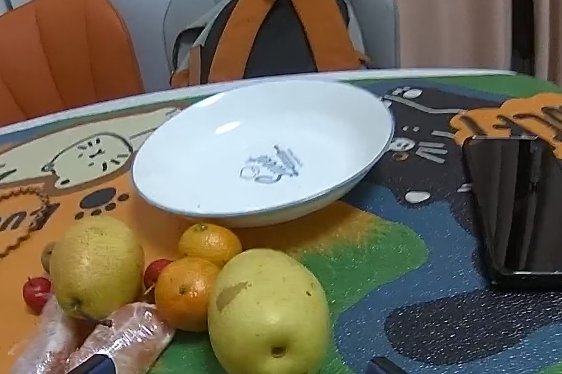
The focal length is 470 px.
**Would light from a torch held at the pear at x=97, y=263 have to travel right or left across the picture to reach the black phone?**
right

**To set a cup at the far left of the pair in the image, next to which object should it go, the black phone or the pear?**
the pear

